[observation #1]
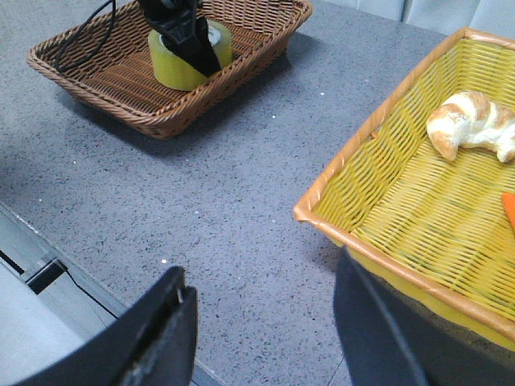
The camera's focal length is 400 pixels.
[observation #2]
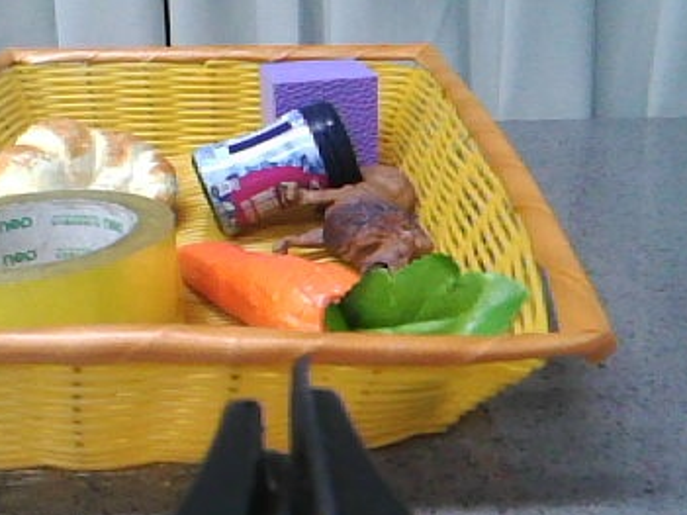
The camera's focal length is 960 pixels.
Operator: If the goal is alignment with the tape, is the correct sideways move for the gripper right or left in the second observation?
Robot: left
